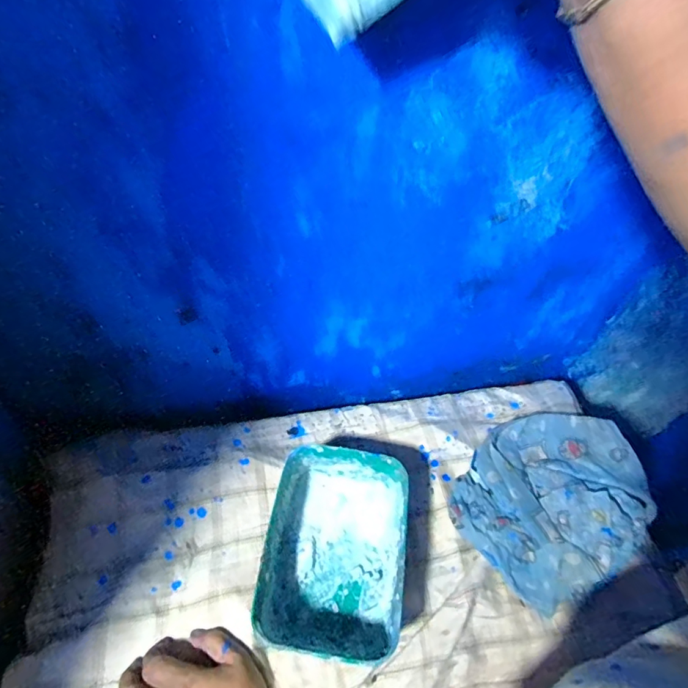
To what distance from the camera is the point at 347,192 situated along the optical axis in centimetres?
46.9

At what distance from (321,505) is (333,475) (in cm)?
3.8

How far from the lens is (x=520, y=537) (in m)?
0.528

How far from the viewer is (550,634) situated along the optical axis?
0.505 meters

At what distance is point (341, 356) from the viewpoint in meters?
0.683

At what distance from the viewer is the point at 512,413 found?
2.162 feet

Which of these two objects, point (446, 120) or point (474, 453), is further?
point (474, 453)

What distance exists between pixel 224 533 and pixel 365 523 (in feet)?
0.546

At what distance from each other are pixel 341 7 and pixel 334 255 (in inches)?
10.28

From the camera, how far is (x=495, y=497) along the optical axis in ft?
1.786

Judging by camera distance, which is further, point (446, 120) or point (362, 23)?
point (446, 120)

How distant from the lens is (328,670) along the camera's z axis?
1.565 ft

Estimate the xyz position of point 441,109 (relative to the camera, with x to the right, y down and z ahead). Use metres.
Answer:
(0.088, -0.211, 0.421)

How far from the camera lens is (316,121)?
1.346ft

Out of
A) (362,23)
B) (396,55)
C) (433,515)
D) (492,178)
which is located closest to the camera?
(362,23)

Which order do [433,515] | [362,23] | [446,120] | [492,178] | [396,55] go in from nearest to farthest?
[362,23], [396,55], [446,120], [492,178], [433,515]

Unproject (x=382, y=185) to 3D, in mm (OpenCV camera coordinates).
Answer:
(39, -159, 469)

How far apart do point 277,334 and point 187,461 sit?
0.197 metres

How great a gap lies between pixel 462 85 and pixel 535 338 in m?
0.445

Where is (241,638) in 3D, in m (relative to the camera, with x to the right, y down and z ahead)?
(-0.104, 0.300, 0.477)

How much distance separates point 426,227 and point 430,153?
9.1cm

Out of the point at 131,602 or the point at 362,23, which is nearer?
the point at 362,23

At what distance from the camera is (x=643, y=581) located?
0.526 metres
